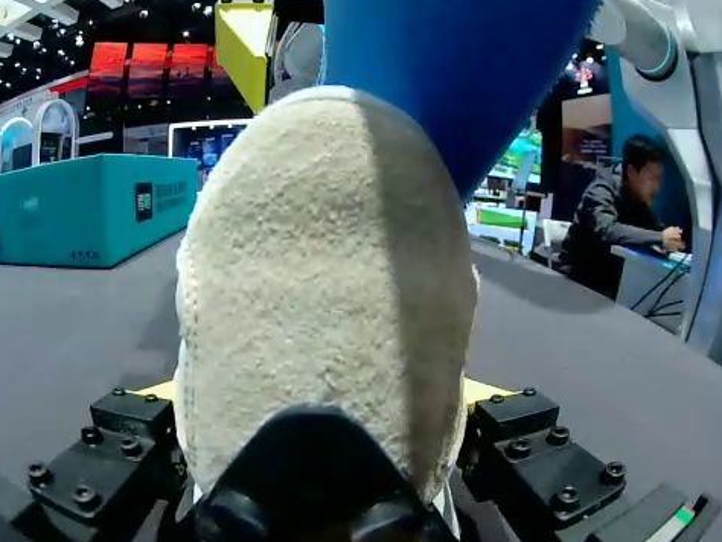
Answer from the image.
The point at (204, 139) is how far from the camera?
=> ~476.4cm
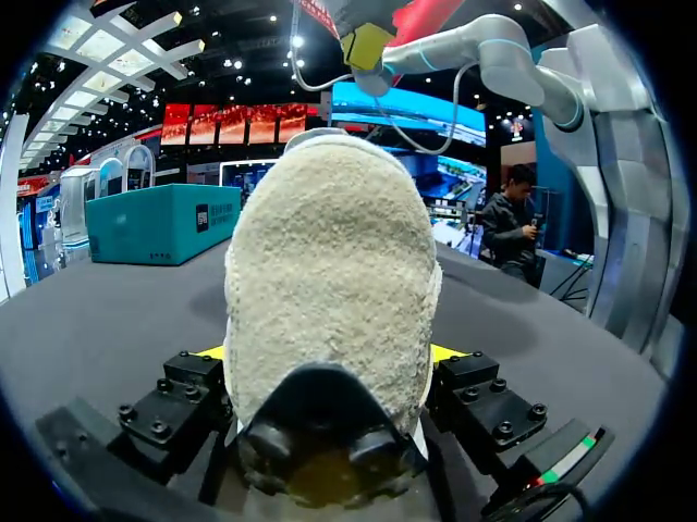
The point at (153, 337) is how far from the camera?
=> ~14.0cm
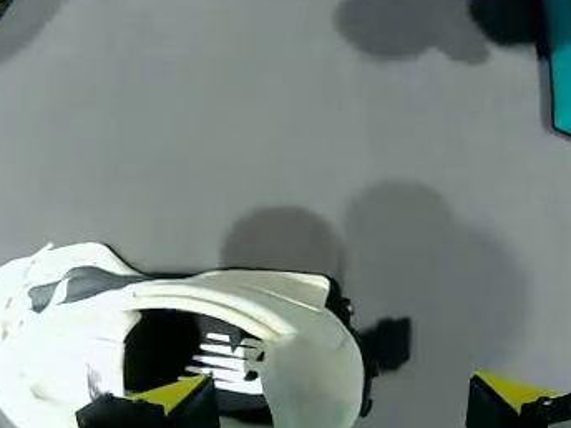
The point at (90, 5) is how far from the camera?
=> ~26.2cm
